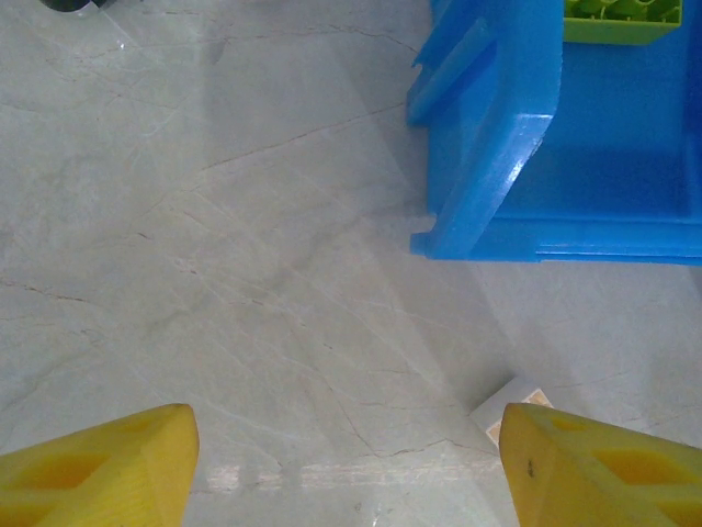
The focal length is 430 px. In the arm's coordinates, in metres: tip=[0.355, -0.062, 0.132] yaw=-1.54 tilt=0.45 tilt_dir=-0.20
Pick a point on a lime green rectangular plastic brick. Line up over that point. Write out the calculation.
Lime green rectangular plastic brick: pixel (625, 22)
Spot straight below the gripper: (320, 335)
Gap right in the picture ≈ 0.130 m
Gap up in the picture ≈ 0.136 m
Picture right, in the arm's axes = (cos(yaw), sin(yaw)) = (cos(-1.54), sin(-1.54)) = (0.031, -1.000)
Picture up, in the arm's axes = (-sin(yaw), cos(yaw)) = (1.000, 0.031)
Move = gap right · picture right + gap up · picture up = 0.130 · (0.031, -1.000) + 0.136 · (1.000, 0.031) = (0.140, -0.126) m
Target = tip + move = (0.355, -0.062) + (0.140, -0.126) = (0.495, -0.188) m
Distance to move = √(0.140² + (-0.126)²) = 0.188 m
Lined up before moving (within 0.02 m)? 0.188 ≥ 0.02, so no
